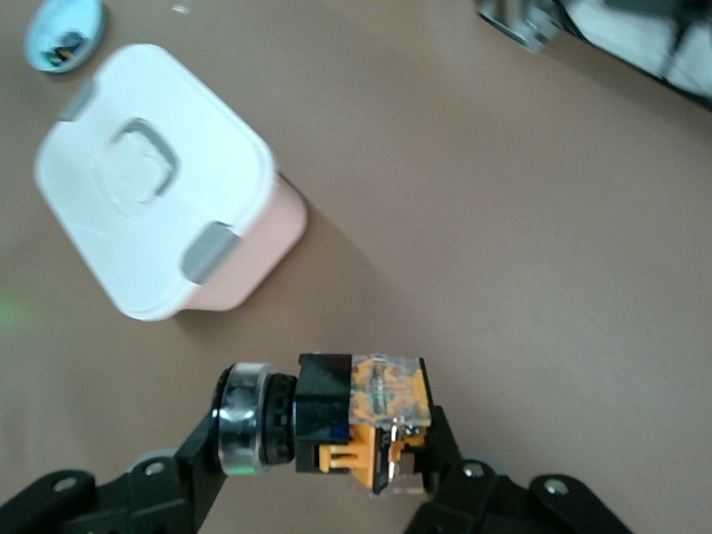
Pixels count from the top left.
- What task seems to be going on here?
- A gripper is picking up or moving a small switch-like component.
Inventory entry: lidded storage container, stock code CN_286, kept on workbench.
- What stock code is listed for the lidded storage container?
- CN_286
- What is the depth value of the box @ (x=157, y=223)? Answer in a sentence.
- Along the camera's viewing axis, the box @ (x=157, y=223) is 46.7 centimetres out.
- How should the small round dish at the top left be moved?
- Keep it level so nothing spills.
- What's the camera's distance to the point at (x=305, y=292)? Answer in a sentence.
- Looking through the camera, the point at (x=305, y=292) is about 56.1 centimetres away.
- What is the distance between the box @ (x=157, y=223) and the switch @ (x=358, y=427), measured point to point? Answer in a sentence.
- The distance from the box @ (x=157, y=223) to the switch @ (x=358, y=427) is 42.0 centimetres.
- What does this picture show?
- A black gripper holds a black, orange and clear switch-like part with a metal ring above a brownish surface, near a pink container with a white lid and a small light-blue dish.
- Depth estimate for the switch @ (x=358, y=427), please. Answer in a sentence.
- Measured from the camera, the switch @ (x=358, y=427) is 12.3 centimetres away.
